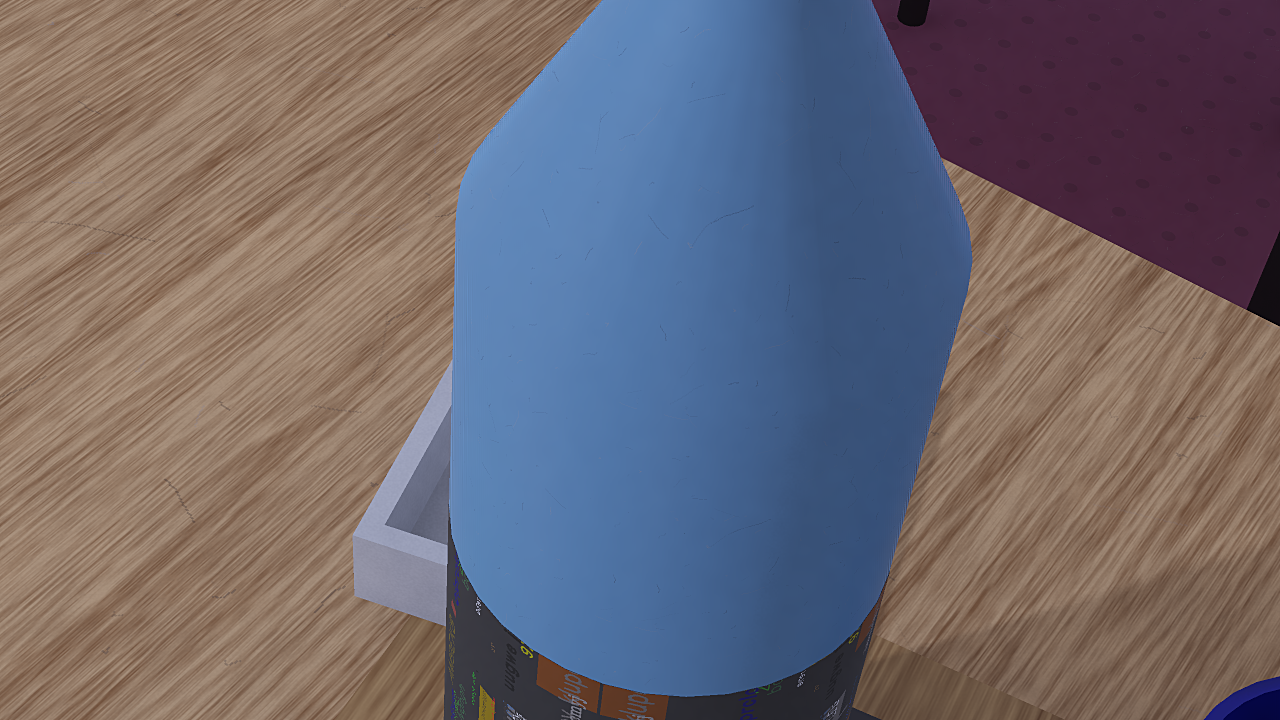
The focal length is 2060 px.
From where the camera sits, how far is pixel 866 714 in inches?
21.37

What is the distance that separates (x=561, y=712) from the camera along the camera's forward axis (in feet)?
1.28

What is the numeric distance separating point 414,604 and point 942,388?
186 mm

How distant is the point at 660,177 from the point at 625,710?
11.7 cm

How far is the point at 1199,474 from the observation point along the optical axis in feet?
2.08

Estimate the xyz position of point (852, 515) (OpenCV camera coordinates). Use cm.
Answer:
(3.6, 2.7, 35.3)

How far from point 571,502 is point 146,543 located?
271 mm

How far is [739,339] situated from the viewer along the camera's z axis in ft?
1.04

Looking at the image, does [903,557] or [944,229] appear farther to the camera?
[903,557]

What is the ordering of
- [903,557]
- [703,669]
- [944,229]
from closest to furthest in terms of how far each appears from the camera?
[944,229] < [703,669] < [903,557]

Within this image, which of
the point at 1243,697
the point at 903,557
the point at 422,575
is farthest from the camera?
the point at 903,557

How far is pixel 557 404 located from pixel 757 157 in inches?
2.12

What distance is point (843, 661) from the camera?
1.296 feet

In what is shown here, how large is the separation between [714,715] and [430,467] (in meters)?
0.22

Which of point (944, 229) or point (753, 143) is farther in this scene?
point (944, 229)

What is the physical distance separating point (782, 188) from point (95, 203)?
418 millimetres

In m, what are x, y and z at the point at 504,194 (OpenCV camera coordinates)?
(-0.022, -0.027, 0.332)

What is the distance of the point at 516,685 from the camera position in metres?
0.39

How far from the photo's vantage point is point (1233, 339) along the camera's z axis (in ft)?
2.22

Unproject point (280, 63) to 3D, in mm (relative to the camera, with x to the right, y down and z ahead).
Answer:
(-128, -105, 732)

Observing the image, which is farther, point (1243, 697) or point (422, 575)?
point (422, 575)

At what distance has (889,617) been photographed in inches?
23.10

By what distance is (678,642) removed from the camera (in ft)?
1.20
